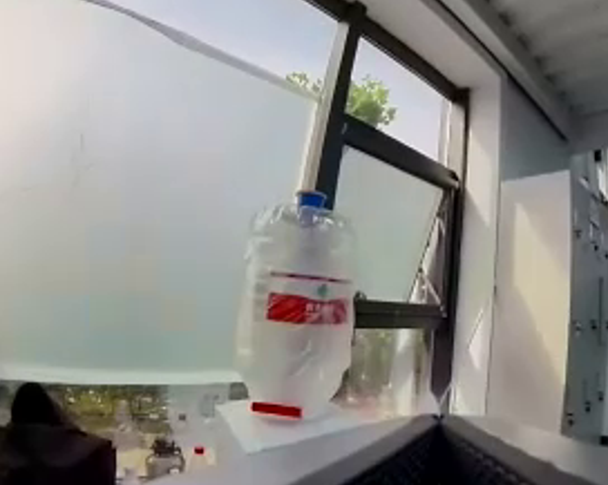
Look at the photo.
Query: How far are the spot at pixel 244,139 and the spot at pixel 255,271 from each other in meters? Tell me briefly.
Result: Just about 0.77 meters.
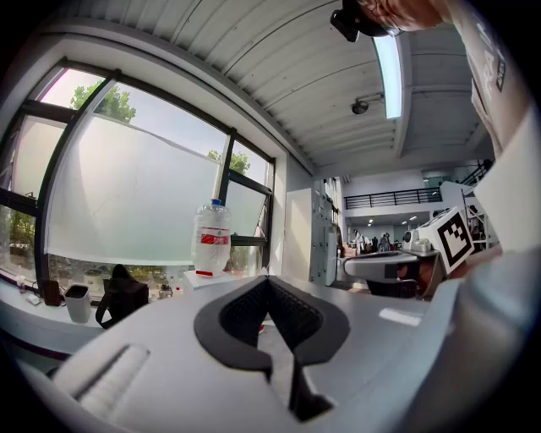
Query: How far are the spot at pixel 381,161 and the spot at pixel 254,227 from each other in meters? Tell me briefly.
Result: Just about 2.86 meters.
